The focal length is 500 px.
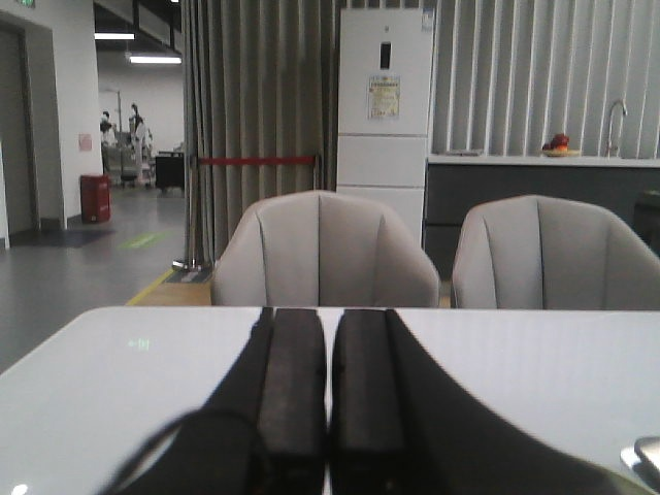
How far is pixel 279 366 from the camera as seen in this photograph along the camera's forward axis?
3.53 inches

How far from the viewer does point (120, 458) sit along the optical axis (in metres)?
0.470

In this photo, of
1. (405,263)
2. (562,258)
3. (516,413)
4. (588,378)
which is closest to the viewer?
(516,413)

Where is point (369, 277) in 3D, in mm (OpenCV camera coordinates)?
(88, 121, 1147)

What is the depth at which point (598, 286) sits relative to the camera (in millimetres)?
1155

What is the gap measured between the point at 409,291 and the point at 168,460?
1053mm

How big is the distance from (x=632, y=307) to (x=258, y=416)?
1231 mm

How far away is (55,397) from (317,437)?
2.011 feet

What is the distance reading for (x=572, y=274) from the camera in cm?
117.6

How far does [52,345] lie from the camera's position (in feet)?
2.348

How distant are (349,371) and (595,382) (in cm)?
65.3

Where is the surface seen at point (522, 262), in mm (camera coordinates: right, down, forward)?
(449, 89, 1191)

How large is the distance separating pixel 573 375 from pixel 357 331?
2.116 feet

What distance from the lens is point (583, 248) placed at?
117.6 cm

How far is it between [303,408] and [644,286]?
4.000 feet

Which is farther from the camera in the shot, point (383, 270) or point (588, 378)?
point (383, 270)

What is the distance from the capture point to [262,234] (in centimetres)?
113.3

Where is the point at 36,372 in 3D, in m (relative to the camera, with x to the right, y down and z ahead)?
(-0.367, 0.185, 0.635)

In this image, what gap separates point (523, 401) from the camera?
22.84 inches

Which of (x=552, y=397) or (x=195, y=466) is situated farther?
(x=552, y=397)

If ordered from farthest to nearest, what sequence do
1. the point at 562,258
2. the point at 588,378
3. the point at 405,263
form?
the point at 562,258 → the point at 405,263 → the point at 588,378

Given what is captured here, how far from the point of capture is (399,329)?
10.0 centimetres

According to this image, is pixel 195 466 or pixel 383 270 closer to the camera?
pixel 195 466
